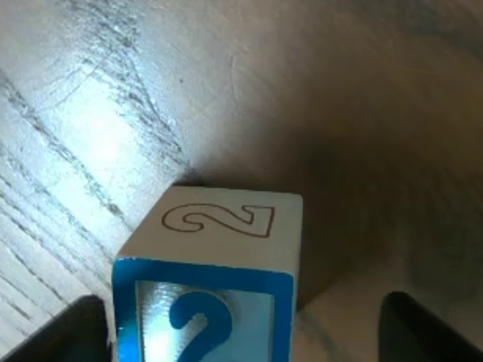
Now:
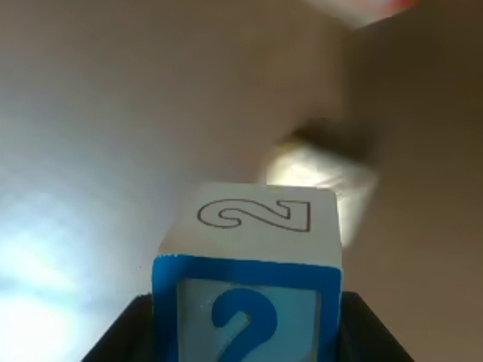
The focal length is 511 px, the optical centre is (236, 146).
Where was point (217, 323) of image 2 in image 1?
moved
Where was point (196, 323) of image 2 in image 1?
moved
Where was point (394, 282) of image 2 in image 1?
out of view
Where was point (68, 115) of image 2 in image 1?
out of view
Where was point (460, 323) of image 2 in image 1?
out of view
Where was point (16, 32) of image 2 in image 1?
out of view
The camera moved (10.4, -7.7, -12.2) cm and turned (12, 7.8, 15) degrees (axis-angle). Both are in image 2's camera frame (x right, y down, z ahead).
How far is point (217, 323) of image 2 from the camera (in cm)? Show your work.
Same point in image 1: it moved, so can't triangulate
Depth by eye ≈ 8.0 cm
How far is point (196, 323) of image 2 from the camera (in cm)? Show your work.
Same point in image 1: it moved, so can't triangulate
Depth by eye ≈ 8.1 cm
